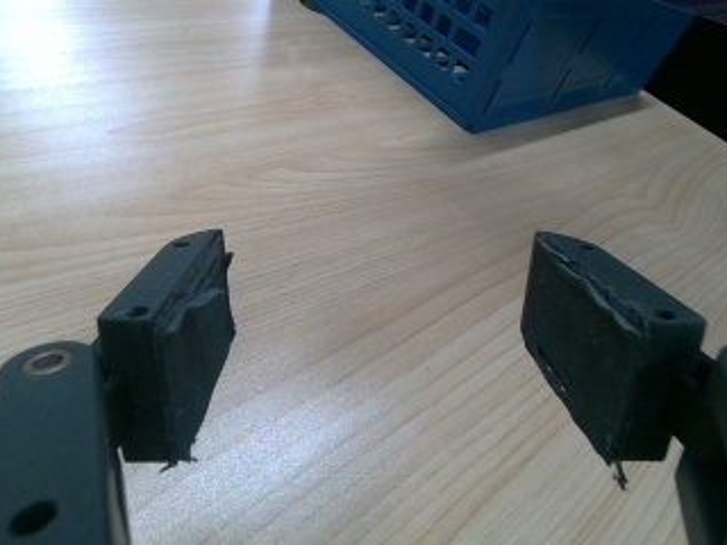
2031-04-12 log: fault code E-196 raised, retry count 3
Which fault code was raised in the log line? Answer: The fault code raised was E-196.
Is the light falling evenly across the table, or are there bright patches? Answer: There are bright patches
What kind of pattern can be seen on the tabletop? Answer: The tabletop has a pale wood-grain pattern with curving lines.
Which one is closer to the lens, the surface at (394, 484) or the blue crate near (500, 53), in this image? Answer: The surface at (394, 484).
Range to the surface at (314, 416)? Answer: Approximately 171 millimetres.
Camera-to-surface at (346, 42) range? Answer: Approximately 379 millimetres.
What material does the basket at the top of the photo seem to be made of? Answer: Plastic
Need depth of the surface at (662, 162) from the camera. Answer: Approximately 384 millimetres.
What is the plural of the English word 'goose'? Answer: Geese
